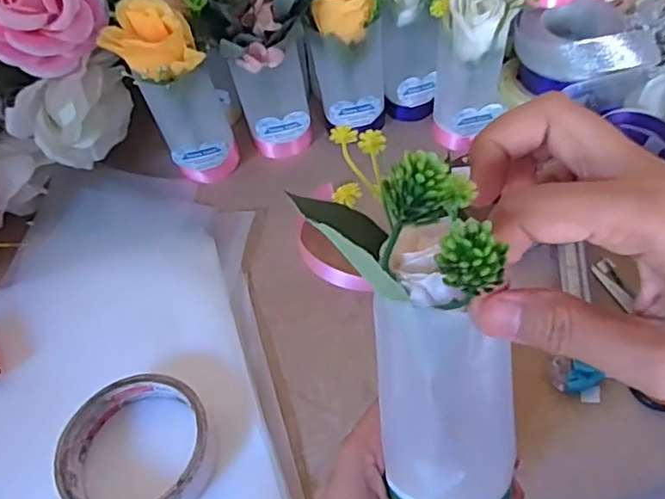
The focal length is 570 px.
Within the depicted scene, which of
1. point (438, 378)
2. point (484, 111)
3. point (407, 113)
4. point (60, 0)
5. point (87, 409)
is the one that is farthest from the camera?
point (407, 113)

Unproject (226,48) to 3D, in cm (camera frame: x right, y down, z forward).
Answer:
(-7.5, -14.3, 41.0)

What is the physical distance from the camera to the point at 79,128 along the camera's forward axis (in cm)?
43.8

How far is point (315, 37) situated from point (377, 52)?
0.178 ft

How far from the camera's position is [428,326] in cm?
20.5

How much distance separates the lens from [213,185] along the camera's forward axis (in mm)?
504

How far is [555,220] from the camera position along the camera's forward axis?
6.87 inches

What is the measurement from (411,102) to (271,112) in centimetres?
12.6

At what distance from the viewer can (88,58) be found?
0.431 meters

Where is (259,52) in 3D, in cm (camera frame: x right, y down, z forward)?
(-5.4, -14.6, 42.7)

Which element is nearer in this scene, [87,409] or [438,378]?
[438,378]

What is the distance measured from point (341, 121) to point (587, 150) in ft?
1.082

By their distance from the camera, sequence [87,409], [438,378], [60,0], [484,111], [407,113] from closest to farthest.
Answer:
[438,378] → [87,409] → [60,0] → [484,111] → [407,113]

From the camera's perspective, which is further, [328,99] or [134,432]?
[328,99]

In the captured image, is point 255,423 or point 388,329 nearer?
point 388,329

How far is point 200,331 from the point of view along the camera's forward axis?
41.1cm

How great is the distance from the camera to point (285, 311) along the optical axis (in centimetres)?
42.0

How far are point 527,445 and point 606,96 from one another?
0.322 metres

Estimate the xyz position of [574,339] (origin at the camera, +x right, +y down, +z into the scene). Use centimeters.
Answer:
(7.7, 2.8, 17.8)

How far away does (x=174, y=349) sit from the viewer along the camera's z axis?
403 millimetres

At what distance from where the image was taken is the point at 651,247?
0.164m

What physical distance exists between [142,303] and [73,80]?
6.71 inches
